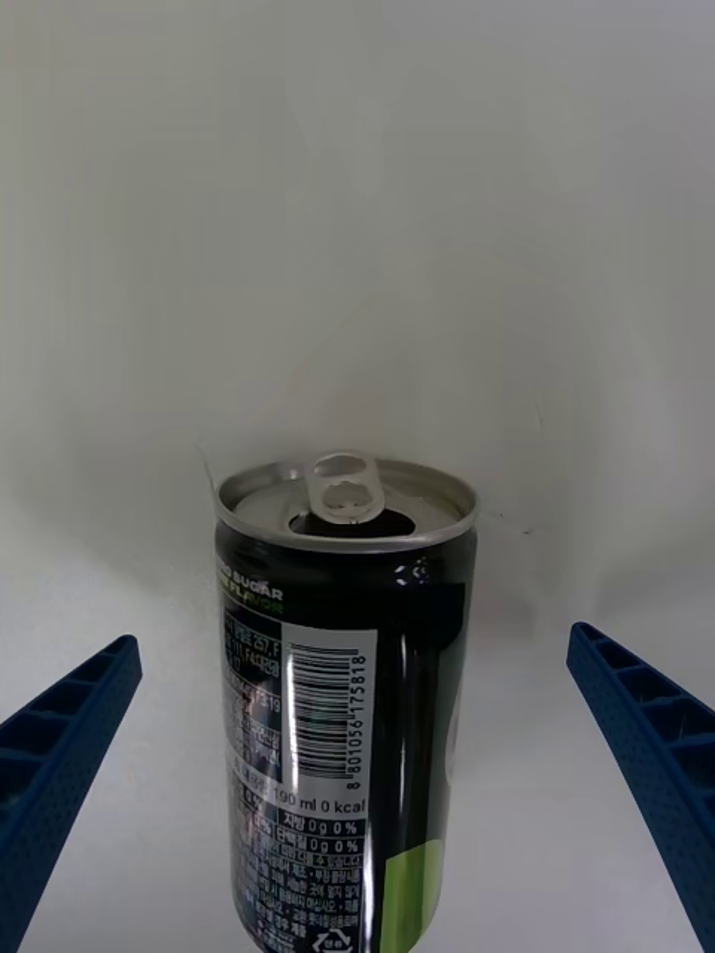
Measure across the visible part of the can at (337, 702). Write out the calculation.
Real span ~ 4.7 cm
Edge pixels: (224, 702), (459, 702)
Apparent span = 459 - 224 = 235 px
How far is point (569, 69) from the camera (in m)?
0.111
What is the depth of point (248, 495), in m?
0.121
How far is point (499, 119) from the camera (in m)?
0.115
